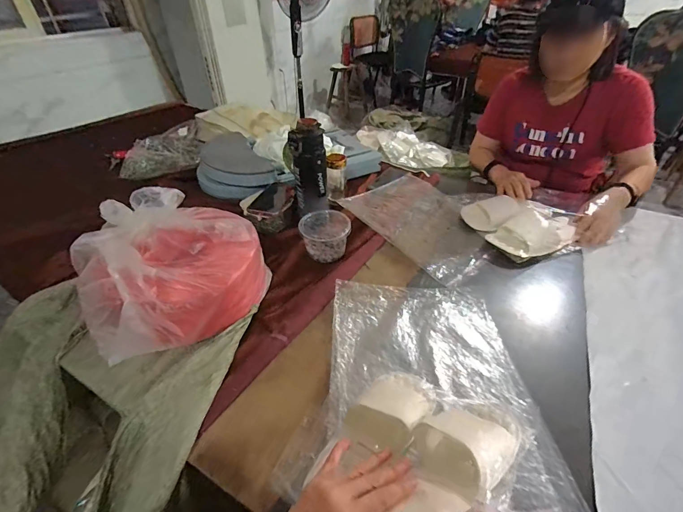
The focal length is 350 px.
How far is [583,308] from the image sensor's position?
0.657m

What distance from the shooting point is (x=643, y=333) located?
609mm

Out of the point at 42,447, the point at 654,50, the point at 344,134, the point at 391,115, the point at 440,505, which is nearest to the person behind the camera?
the point at 440,505

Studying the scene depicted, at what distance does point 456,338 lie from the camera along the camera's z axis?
0.609m

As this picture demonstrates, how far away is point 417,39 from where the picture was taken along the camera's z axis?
88.44 inches

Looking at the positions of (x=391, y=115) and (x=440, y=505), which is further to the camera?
(x=391, y=115)

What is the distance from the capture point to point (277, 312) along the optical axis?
2.148 ft

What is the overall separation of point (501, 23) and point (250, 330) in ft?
7.034

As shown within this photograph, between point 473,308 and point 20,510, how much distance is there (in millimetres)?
830

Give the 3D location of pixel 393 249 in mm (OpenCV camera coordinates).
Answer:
(120, -14, 795)

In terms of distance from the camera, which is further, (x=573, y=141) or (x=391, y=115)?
(x=391, y=115)

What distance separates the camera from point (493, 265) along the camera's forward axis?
0.743 meters

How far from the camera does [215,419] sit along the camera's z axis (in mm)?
508

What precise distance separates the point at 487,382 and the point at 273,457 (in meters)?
0.340

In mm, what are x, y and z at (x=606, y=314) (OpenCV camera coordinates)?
(497, 110, 647)

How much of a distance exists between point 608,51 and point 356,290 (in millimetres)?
845

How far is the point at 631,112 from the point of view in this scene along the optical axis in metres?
0.861

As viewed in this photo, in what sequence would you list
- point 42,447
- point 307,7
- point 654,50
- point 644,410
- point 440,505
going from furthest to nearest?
point 307,7, point 654,50, point 42,447, point 644,410, point 440,505

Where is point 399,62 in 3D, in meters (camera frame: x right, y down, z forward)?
(0.409, -1.368, 2.435)

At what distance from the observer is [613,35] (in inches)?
31.69

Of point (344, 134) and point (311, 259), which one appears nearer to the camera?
point (311, 259)

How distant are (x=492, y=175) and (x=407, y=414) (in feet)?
2.533

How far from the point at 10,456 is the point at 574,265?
3.618 ft
